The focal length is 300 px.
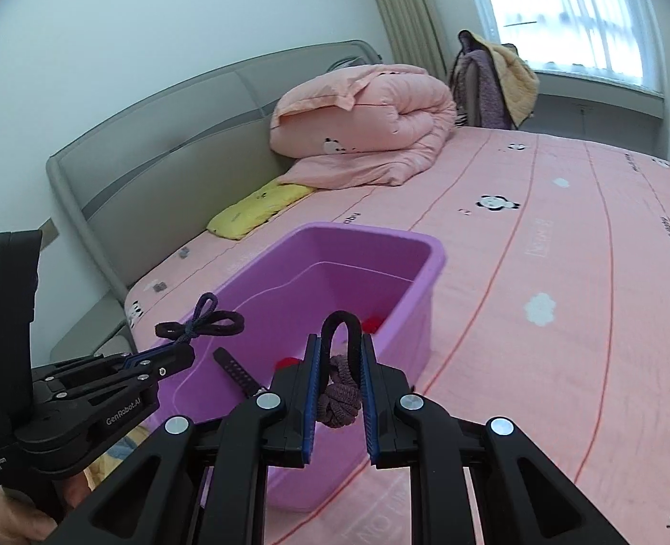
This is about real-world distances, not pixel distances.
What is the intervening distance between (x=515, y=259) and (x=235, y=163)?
3.554 ft

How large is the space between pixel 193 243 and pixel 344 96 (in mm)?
777

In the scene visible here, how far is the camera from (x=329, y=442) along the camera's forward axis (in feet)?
0.755

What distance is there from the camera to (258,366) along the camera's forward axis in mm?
438

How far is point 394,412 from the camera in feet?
0.236

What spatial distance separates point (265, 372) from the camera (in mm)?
448

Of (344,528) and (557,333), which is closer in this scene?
(344,528)

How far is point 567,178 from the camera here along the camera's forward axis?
27.95 inches

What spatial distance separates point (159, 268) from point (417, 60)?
2.270m

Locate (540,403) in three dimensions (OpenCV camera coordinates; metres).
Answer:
(0.273, 0.173, 0.293)

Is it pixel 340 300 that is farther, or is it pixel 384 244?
pixel 340 300

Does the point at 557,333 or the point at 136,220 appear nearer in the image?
the point at 557,333

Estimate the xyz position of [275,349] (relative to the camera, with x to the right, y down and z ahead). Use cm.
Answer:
(-9.6, 12.4, 45.8)

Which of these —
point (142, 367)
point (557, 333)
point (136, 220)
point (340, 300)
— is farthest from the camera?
point (136, 220)

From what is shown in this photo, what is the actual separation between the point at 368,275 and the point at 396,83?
32.41 inches

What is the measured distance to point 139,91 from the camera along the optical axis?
0.923 metres

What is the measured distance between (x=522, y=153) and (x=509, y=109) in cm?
59.9

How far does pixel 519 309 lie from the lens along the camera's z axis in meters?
0.430

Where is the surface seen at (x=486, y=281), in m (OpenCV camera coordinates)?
(0.286, 0.017, 0.504)

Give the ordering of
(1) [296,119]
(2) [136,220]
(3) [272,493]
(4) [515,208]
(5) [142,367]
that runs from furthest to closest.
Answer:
1. (1) [296,119]
2. (2) [136,220]
3. (4) [515,208]
4. (3) [272,493]
5. (5) [142,367]

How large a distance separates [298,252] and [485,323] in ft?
1.074

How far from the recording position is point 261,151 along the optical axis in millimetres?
1194

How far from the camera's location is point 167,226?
101.3 cm
